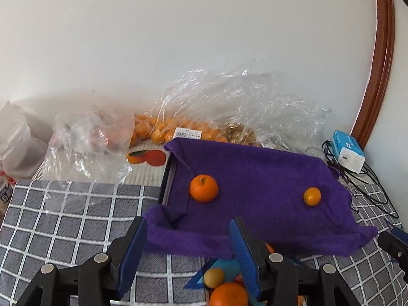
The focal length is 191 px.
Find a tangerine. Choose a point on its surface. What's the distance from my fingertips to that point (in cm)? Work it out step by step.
Where the fingertips would meet: pixel (188, 222), depth ≈ 13.1 cm
Tangerine: pixel (203, 188), depth ≈ 26.6 cm
Forward = object depth − fingertip depth = 26.6 − 13.1 = 13.5 cm
Right of the fingertips ≈ 2.1 cm
Down from the fingertips ≈ -1.3 cm
Straight-line distance = √(forward² + right² + down²) = √(13.5² + 2.1² + (-1.3)²) = 13.7 cm
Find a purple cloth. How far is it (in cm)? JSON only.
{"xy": [252, 187], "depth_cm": 31.8}
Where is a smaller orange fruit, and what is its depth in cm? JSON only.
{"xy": [312, 195], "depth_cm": 27.8}
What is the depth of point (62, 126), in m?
0.302
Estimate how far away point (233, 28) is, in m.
0.336
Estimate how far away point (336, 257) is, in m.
0.213
